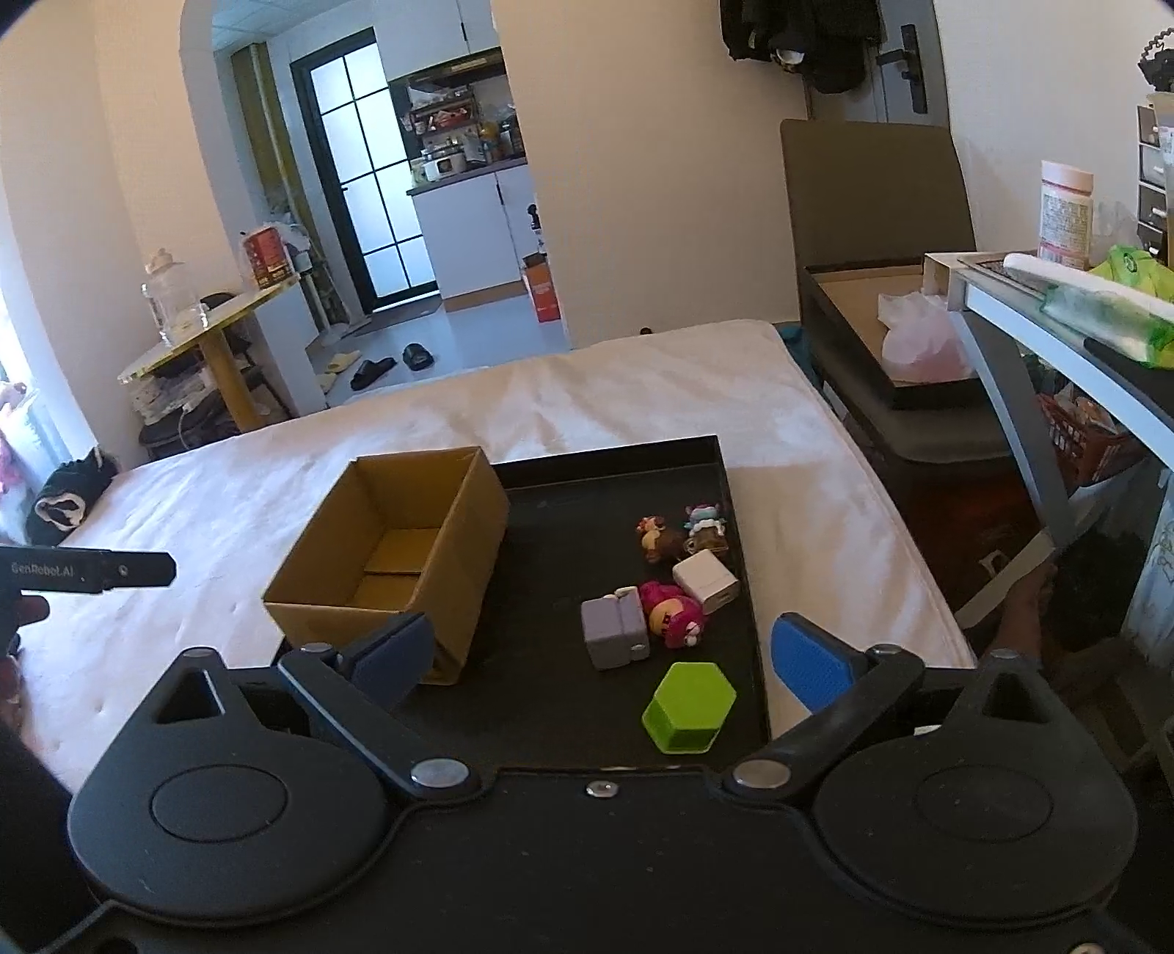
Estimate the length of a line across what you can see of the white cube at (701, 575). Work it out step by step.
Physical size ≈ 5.0 cm
Edge pixels: (686, 559), (728, 602)
Apparent size = √((728 − 686)² + (602 − 559)²) = 60 px
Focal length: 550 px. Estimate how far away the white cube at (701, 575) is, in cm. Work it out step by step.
Depth = focal length × physical size ÷ apparent size = 550 × 5.0 ÷ 60 = 45.8 cm
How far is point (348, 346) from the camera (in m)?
2.895
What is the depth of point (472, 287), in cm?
290.8
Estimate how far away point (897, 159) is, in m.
0.768
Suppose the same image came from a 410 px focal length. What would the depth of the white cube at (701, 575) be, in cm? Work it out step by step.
Depth = focal length × physical size ÷ apparent size = 410 × 5.0 ÷ 60 = 34.2 cm
